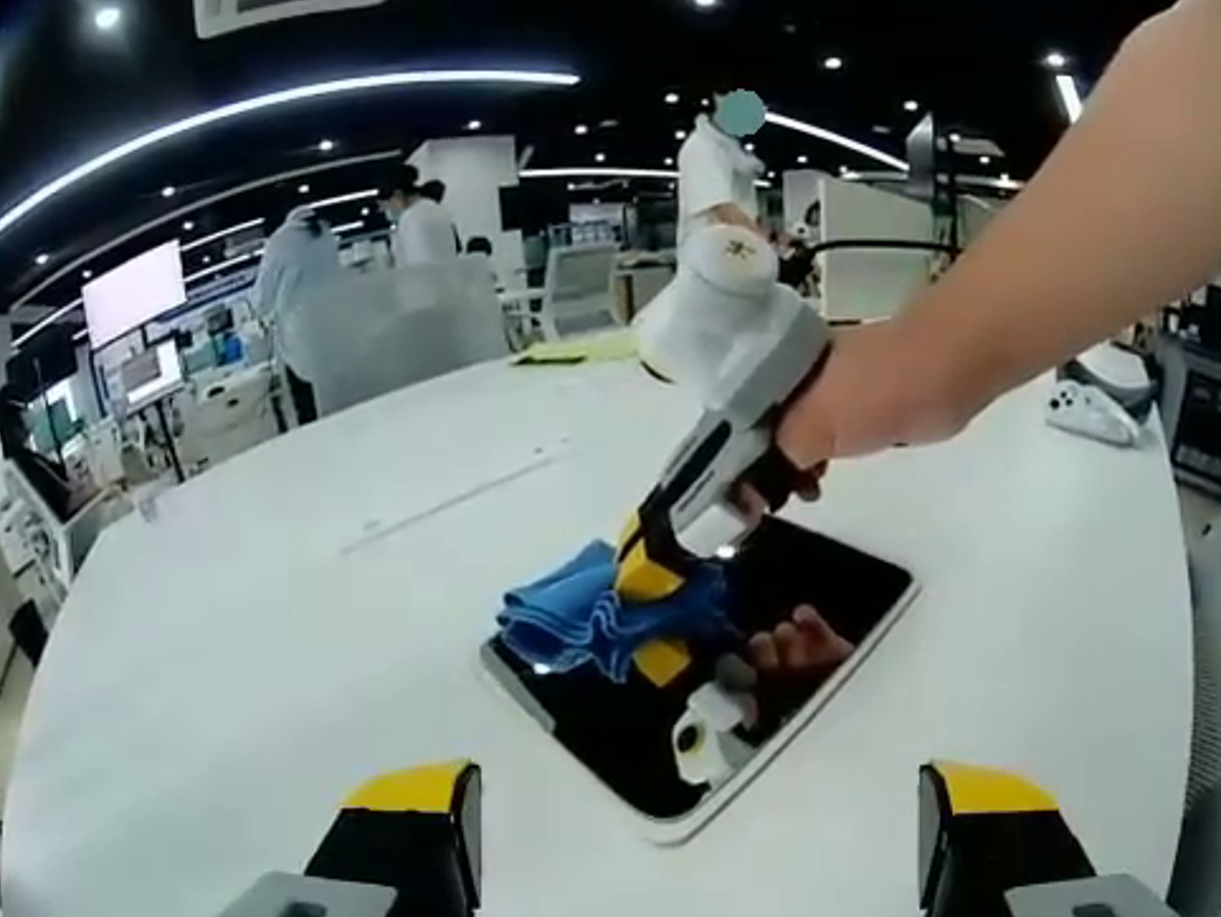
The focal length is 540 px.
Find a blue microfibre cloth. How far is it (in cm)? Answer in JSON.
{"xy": [566, 621], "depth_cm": 28.2}
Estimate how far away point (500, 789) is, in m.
0.214
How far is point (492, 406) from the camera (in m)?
0.731
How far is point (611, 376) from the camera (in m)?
0.819
